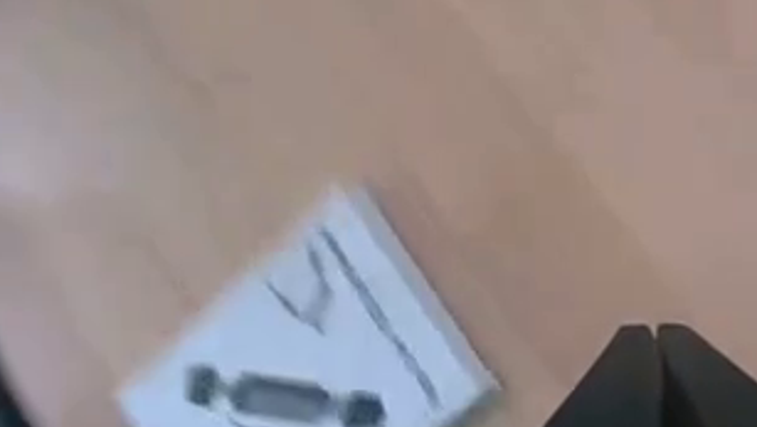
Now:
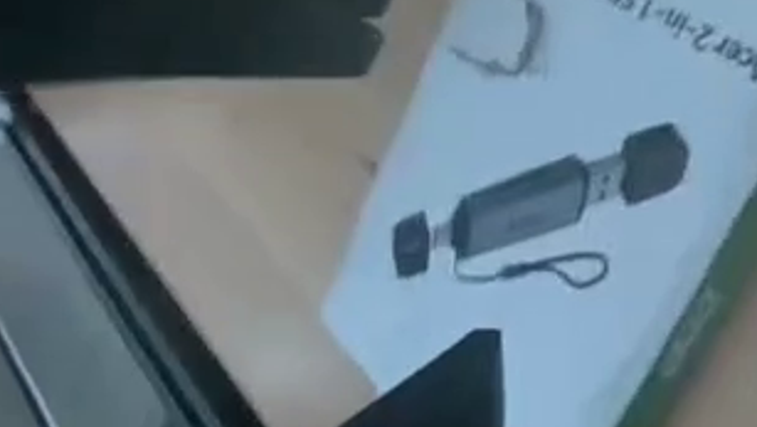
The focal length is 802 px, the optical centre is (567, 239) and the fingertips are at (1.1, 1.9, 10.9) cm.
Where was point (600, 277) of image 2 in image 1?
out of view
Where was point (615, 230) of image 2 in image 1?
out of view
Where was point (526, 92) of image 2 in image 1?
[307, 335]
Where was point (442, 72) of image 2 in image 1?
[255, 289]
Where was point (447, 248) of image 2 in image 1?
[227, 399]
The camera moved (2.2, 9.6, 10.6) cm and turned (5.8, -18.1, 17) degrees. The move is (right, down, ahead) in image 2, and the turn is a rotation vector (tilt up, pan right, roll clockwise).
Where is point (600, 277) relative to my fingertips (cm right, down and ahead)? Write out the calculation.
Match in image 1: out of view, so can't triangulate
Depth ≈ 14.4 cm
Right of the camera = (x − centre x) × depth / focal length = (600 − 567) × 14.4 / 802 = 0.6 cm
Down from the camera = (y − centre y) × depth / focal length = (277 − 239) × 14.4 / 802 = 0.7 cm
From the fingertips = (right, down, depth) − fingertips = (0.6, 0.7, 14.4) − (1.1, 1.9, 10.9) = (-0.5, -1.2, 3.5) cm
Between the fingers? no
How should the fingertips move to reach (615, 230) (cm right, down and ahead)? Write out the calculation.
Match in image 1: out of view, so can't triangulate
Depth ≈ 14.2 cm
Right of the camera = (x − centre x) × depth / focal length = (615 − 567) × 14.2 / 802 = 0.8 cm
Down from the camera = (y − centre y) × depth / focal length = (230 − 239) × 14.2 / 802 = -0.2 cm
From the fingertips = (right, down, depth) − fingertips = (0.8, -0.2, 14.2) − (1.1, 1.9, 10.9) = (-0.3, -2.1, 3.3) cm
Between the fingers? no
